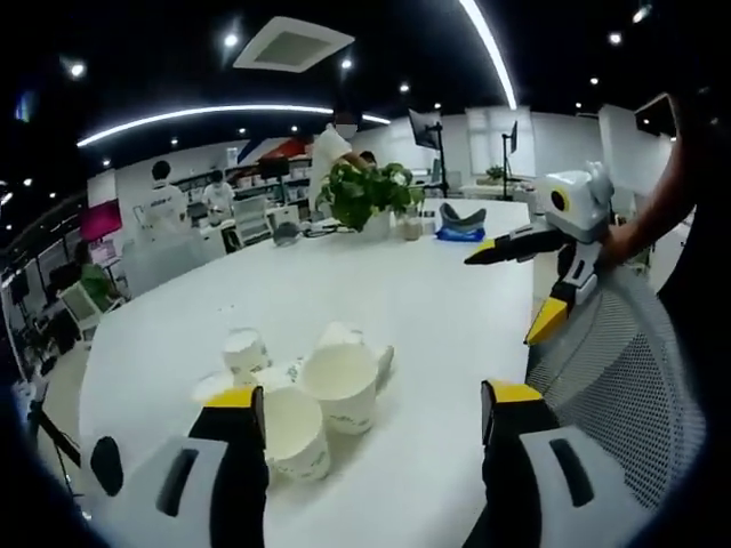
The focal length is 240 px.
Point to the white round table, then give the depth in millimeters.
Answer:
(434,307), 434 millimeters

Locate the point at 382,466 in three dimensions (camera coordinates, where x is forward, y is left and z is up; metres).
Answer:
(0.179, -0.010, -0.188)

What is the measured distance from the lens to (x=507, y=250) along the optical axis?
0.271m

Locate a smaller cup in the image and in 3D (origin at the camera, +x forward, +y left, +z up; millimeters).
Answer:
[244,349], at (242, 146, -88)

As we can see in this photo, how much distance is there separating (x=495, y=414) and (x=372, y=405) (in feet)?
0.555

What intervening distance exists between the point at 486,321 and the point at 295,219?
10.685 ft

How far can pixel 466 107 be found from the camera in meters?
4.370

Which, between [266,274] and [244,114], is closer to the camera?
[266,274]

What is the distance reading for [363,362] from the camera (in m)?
0.217

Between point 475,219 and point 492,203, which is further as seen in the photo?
point 492,203

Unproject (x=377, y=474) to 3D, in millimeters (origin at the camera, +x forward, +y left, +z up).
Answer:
(171, -6, -191)

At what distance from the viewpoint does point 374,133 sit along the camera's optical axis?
5633mm

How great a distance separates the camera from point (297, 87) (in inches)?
122.09

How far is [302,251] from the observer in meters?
0.889

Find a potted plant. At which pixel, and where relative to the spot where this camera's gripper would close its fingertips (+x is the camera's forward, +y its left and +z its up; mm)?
[367,188], offset (657, 11, 335)

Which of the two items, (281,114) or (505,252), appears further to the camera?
(281,114)

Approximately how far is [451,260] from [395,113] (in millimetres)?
5941

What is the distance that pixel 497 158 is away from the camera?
4410 millimetres

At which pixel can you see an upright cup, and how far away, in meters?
[339, 386], 0.193 meters

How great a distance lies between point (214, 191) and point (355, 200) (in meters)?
3.644

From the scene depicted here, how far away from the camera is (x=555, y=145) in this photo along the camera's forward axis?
3.475 meters
